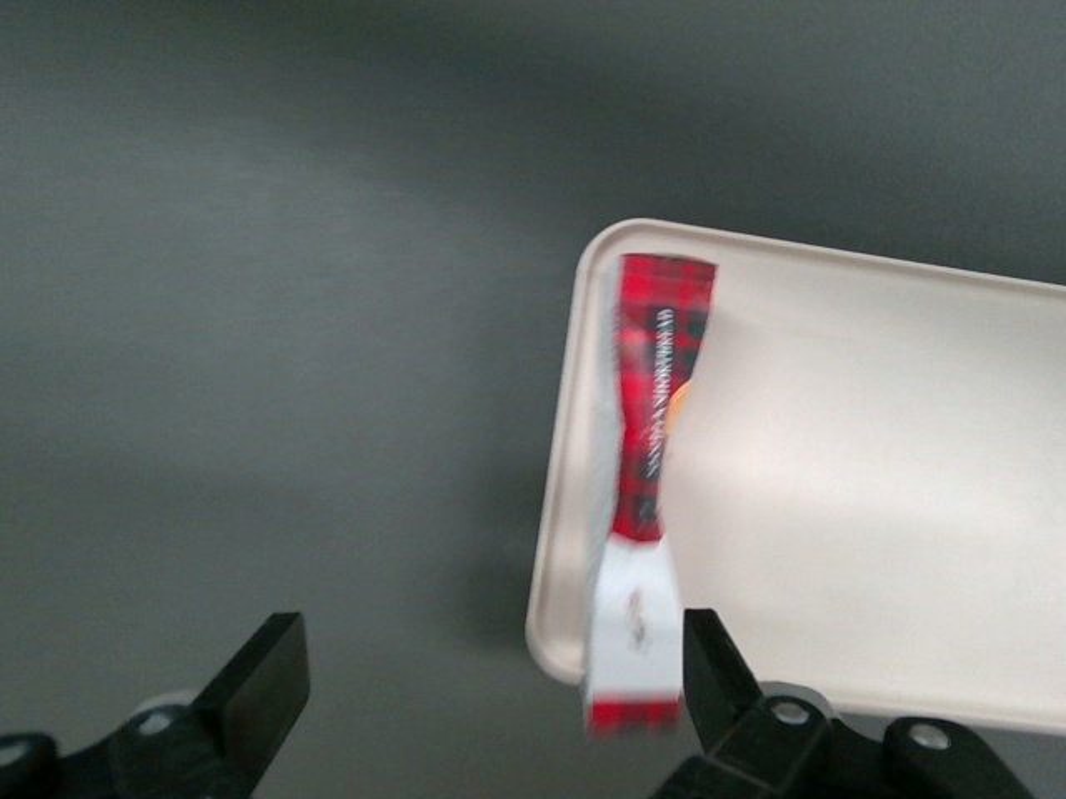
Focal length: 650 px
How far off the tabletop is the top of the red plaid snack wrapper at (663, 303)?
10.9 centimeters
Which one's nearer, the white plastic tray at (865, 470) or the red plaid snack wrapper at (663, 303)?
The red plaid snack wrapper
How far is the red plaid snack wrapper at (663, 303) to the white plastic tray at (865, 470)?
20.0 centimeters
